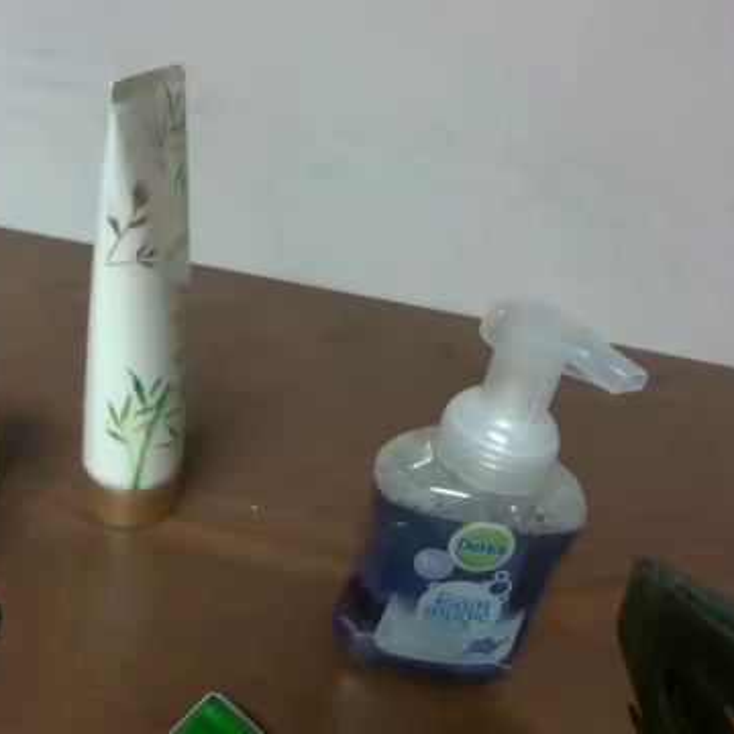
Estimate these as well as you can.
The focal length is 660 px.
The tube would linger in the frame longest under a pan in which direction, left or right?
left

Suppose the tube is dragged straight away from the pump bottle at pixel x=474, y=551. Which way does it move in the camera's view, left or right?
left

